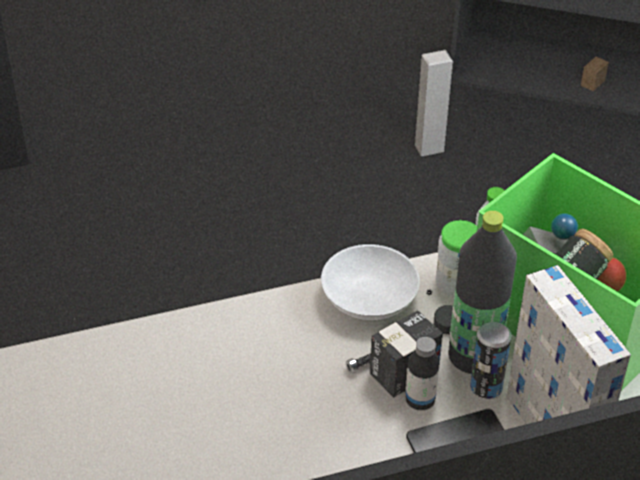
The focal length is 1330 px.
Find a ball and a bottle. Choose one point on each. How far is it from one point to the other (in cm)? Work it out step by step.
Ball: pixel (564, 226), depth ~ 215.5 cm
Bottle: pixel (481, 288), depth ~ 202.9 cm
Gap across the image ~ 17.8 cm
Depth gap = 215.5 - 202.9 = 12.6 cm
Distance = sqrt(gap across the image**2 + depth gap**2) = sqrt(17.8**2 + 12.6**2) = 21.8 cm
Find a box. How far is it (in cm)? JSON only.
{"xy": [562, 352], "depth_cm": 190.5}
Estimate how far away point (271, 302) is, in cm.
228.1
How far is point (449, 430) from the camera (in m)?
2.075
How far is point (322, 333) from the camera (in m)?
2.230
